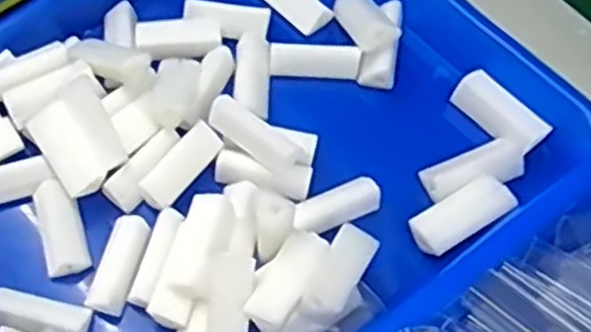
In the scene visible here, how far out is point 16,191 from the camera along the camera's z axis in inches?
13.88

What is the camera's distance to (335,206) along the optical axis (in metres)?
0.361

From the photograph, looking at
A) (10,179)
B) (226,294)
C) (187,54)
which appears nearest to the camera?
(226,294)

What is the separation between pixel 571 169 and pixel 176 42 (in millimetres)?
198

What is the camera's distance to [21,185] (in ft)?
1.157

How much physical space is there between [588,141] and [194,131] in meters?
0.180

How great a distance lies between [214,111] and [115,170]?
0.056 meters

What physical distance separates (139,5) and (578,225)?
25.0 cm

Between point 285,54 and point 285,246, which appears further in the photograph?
point 285,54

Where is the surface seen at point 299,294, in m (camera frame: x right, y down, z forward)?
(0.001, 0.054, 0.318)

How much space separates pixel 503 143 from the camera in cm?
38.3

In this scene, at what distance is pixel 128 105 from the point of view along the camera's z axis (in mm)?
369

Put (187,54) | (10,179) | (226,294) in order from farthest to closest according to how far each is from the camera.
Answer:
(187,54), (10,179), (226,294)

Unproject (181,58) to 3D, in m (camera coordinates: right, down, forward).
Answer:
(-0.060, -0.057, 0.390)

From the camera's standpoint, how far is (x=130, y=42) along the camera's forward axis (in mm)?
382

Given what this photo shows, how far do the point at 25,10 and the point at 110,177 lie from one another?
0.353ft

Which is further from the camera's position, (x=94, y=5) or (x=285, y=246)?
(x=94, y=5)

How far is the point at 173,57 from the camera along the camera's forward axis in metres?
0.389

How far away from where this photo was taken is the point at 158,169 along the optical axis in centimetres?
35.3

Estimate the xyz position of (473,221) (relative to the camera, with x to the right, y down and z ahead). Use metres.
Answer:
(0.079, 0.026, 0.358)

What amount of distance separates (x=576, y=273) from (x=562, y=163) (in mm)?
53

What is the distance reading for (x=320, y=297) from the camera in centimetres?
31.7
